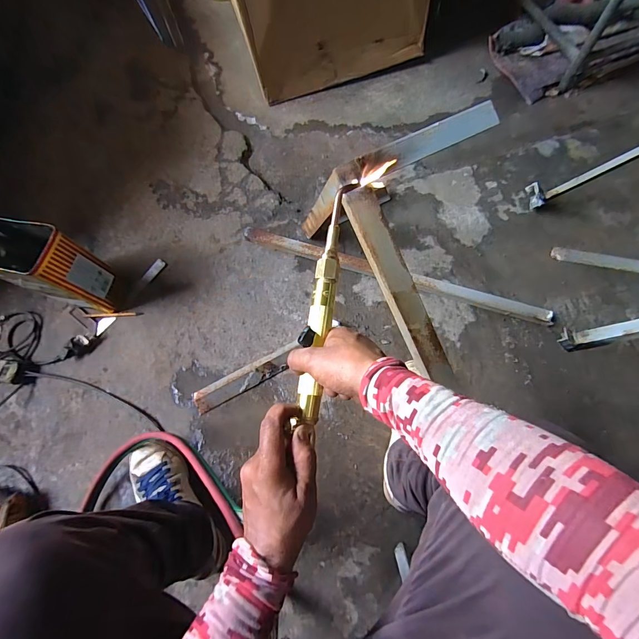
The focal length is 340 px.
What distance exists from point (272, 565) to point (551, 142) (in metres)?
1.254

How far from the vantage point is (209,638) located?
0.273 m

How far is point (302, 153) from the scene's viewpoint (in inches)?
41.84

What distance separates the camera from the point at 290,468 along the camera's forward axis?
329 mm

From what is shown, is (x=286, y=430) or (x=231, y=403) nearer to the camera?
(x=286, y=430)

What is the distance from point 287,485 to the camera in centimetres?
32.0

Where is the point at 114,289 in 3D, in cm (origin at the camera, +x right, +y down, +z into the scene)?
(-52.0, -7.5, 87.3)

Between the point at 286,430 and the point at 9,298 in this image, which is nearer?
the point at 286,430

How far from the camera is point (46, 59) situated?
1199mm

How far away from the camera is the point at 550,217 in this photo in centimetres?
87.9

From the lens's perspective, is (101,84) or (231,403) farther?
(101,84)

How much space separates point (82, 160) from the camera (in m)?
1.066

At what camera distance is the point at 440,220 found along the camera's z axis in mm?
937

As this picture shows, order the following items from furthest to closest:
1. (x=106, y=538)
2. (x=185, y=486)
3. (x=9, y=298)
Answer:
(x=9, y=298)
(x=185, y=486)
(x=106, y=538)

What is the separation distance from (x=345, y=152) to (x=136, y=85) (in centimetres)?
78.3

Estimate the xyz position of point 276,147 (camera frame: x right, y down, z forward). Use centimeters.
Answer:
(-13.4, -53.5, 107.1)

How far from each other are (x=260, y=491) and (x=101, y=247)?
89.7cm

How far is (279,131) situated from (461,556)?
1.167 metres

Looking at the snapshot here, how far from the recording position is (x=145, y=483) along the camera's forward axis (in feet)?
2.229

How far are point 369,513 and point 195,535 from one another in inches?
13.24

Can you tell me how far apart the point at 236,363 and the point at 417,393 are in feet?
2.003

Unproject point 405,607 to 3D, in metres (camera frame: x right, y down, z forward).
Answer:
(0.080, 0.269, 0.321)

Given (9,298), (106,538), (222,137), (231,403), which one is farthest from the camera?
(222,137)
